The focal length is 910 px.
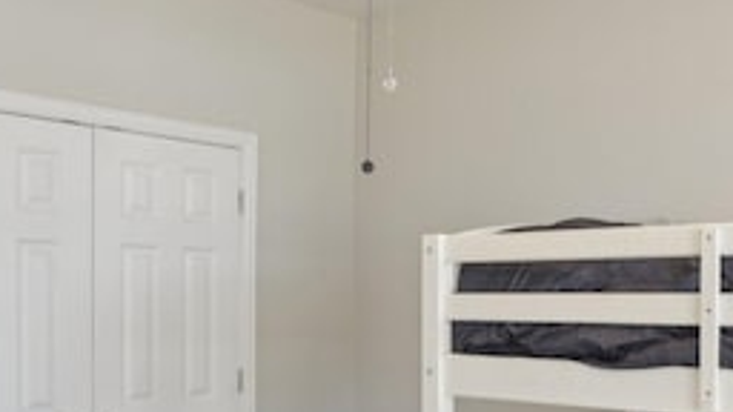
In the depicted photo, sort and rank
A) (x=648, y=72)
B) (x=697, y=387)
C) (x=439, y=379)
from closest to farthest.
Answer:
(x=697, y=387), (x=439, y=379), (x=648, y=72)

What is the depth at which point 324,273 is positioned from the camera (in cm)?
395

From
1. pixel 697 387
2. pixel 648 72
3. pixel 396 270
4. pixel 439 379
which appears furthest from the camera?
pixel 396 270

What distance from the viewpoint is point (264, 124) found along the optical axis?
382 cm

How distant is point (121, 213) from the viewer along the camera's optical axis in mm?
3437

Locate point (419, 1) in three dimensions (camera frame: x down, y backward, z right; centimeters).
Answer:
(-82, -386, 24)

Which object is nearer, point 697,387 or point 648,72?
point 697,387

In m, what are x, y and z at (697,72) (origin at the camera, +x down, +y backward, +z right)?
(-0.44, -2.86, 1.06)

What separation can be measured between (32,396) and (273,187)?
1176 millimetres

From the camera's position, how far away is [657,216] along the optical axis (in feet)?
9.59

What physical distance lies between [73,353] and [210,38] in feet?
4.15

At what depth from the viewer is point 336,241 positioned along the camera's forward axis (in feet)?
13.1

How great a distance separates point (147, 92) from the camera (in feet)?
11.6

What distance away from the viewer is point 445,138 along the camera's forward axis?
12.1ft

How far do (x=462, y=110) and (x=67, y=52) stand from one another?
1368mm

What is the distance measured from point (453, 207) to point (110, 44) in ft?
4.32

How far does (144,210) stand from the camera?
3.49 meters

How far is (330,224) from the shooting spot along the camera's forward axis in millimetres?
3996

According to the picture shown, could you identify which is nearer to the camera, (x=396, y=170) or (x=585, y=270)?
(x=585, y=270)

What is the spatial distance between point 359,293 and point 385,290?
166mm

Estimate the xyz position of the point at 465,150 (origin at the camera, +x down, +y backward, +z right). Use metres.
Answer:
(-0.22, -3.61, 0.40)

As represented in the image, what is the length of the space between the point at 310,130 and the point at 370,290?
0.71m

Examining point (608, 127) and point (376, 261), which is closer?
point (608, 127)
